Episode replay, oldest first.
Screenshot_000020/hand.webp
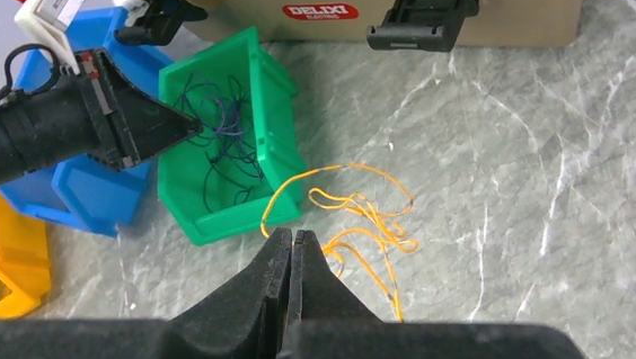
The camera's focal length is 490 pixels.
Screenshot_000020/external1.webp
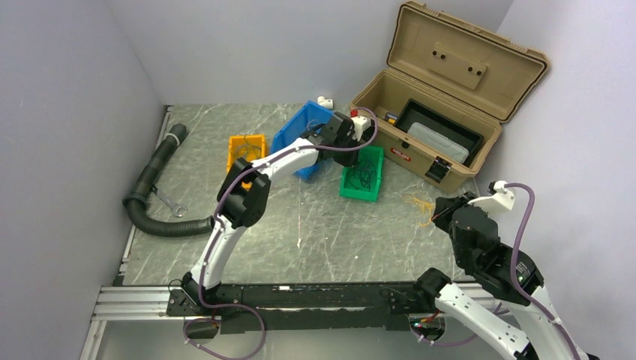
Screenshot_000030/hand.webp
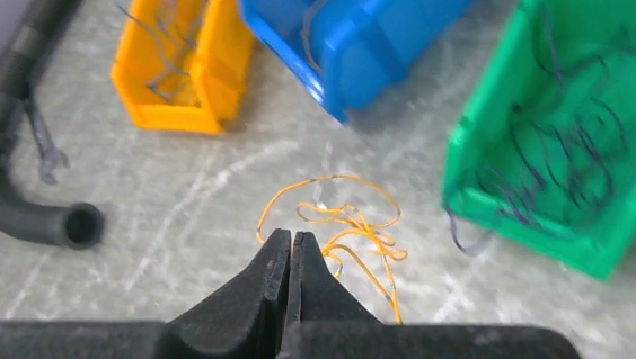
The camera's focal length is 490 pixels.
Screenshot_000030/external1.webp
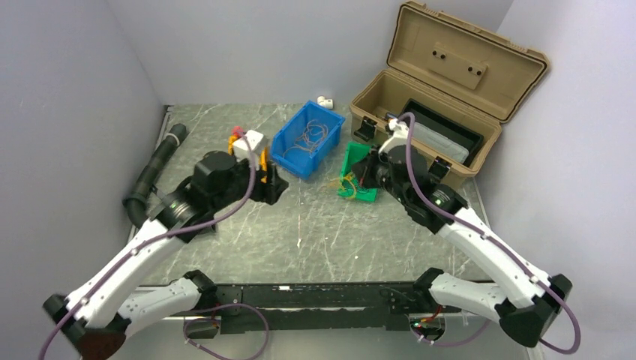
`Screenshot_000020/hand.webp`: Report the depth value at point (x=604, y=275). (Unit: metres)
0.342
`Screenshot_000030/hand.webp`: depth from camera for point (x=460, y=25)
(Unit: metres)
0.436
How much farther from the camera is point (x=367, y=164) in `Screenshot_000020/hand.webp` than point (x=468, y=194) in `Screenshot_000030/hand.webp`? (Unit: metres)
0.100
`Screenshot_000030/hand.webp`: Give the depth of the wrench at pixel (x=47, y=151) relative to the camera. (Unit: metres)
0.644
